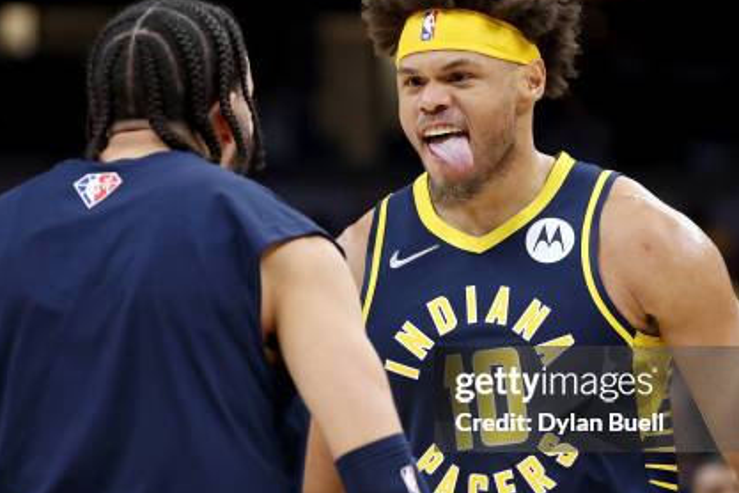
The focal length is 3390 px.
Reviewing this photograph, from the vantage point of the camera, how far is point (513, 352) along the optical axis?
8.59 meters

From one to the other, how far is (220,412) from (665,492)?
2.92 m

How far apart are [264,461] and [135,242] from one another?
447mm

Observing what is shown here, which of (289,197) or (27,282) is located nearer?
(27,282)

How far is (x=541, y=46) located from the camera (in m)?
9.14

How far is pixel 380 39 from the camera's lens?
9236 millimetres

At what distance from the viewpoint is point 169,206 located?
5953 mm

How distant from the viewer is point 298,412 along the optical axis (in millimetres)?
6192

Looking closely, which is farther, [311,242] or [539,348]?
[539,348]

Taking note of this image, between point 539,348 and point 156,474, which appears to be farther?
point 539,348

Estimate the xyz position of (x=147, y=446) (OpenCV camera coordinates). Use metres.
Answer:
(-0.38, 0.34, 5.82)

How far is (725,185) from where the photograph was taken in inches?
1328

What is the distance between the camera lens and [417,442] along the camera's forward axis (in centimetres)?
866

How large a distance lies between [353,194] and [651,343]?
24756mm

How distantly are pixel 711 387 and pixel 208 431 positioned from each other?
114 inches

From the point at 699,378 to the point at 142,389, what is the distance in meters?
2.92

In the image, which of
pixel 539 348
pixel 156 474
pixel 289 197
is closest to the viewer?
pixel 156 474

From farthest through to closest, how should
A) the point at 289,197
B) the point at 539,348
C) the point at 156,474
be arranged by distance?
the point at 289,197, the point at 539,348, the point at 156,474

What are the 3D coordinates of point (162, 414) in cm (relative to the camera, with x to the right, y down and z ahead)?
(-36, 29, 583)

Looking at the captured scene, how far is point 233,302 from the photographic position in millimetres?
5874

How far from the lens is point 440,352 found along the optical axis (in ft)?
28.5

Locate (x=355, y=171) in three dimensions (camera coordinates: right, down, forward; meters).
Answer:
(-0.14, -0.74, 33.41)
